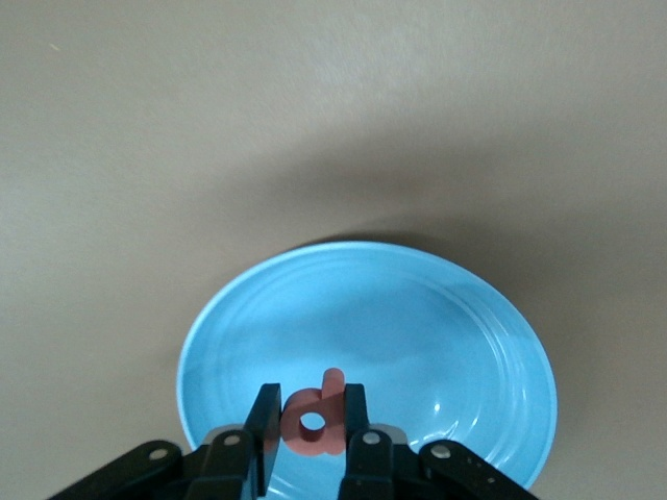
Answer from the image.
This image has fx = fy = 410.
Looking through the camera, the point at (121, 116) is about twenty centimetres away.
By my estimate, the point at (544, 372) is nineteen centimetres from the camera.
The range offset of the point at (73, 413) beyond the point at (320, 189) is six centimetres.
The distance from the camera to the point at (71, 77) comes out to nineteen centimetres.
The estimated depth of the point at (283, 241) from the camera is twenty-one centimetres.
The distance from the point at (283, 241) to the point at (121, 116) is ten centimetres.
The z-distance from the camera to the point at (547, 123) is eighteen centimetres.
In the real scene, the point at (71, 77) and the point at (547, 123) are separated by twenty-three centimetres, point to point.
